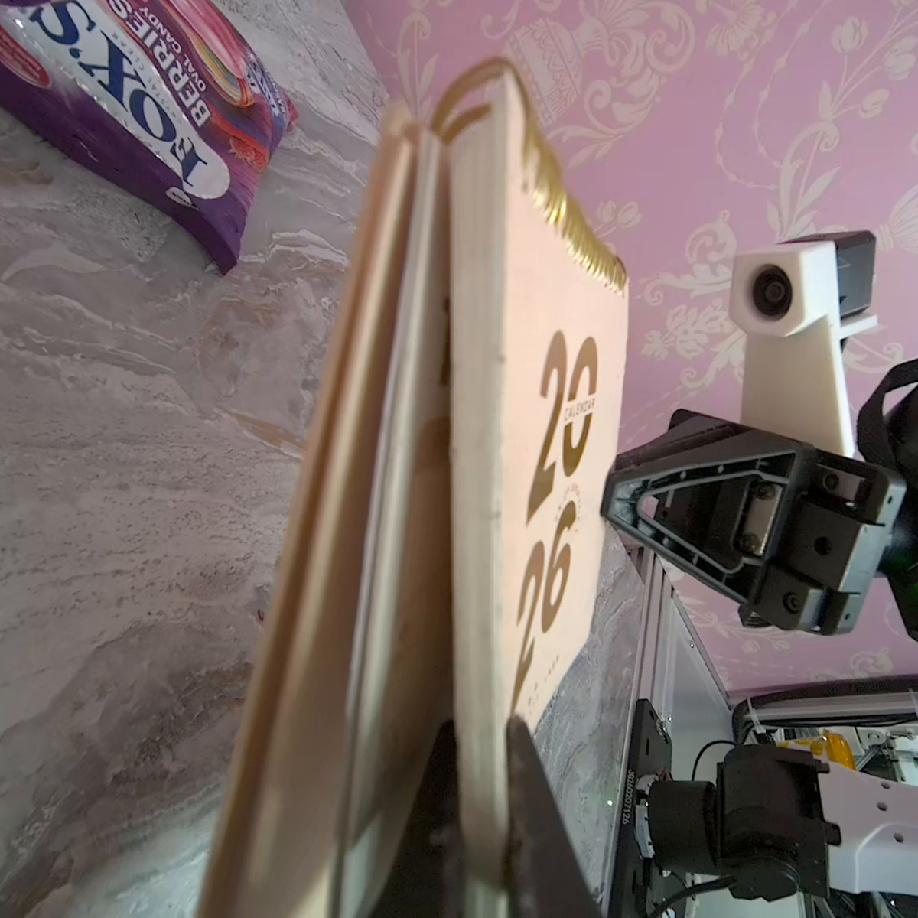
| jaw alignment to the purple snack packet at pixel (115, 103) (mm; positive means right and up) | (-157, +113) |
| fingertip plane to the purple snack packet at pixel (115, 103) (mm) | 195 |
